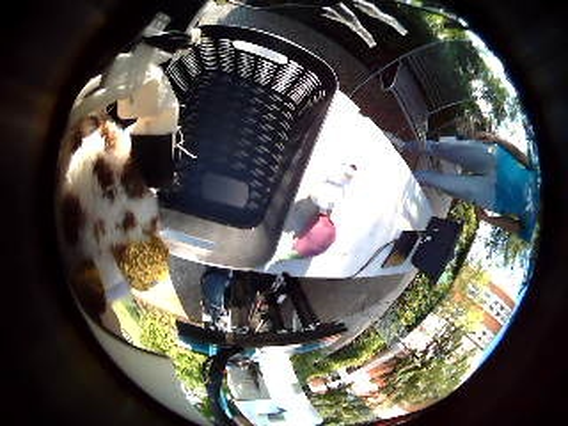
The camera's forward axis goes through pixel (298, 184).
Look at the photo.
**When you look at this picture and think about how far things are from the camera, which would you say is nearer, the spot at pixel (199, 244) or the spot at pixel (258, 306)? Reply in plain English.**
Out of the spot at pixel (199, 244) and the spot at pixel (258, 306), closest to the camera is the spot at pixel (199, 244).

**Which is closer to the camera if you compare the spot at pixel (394, 102) and the spot at pixel (267, 144)? Reply in plain English.**
Between the spot at pixel (267, 144) and the spot at pixel (394, 102), the nearer to the camera turns out to be the spot at pixel (267, 144).

**How far off is the spot at pixel (192, 119) from whoever took this picture? Reply in plain English.**
In this image, the depth of the spot at pixel (192, 119) is roughly 0.213 m.

**Find the distance between the spot at pixel (396, 265) and the camera. Reply in plain English.**
In camera coordinates, the spot at pixel (396, 265) has a depth of 0.700 m.

**What distance is the spot at pixel (380, 180) from the camera at? Reply in plain English.**
Along the camera's viewing axis, the spot at pixel (380, 180) is 0.443 m out.

**How far are the spot at pixel (396, 265) and the spot at pixel (380, 180) from each other? Reply in plain English.**
distance from the spot at pixel (396, 265) to the spot at pixel (380, 180) is roughly 0.687 m

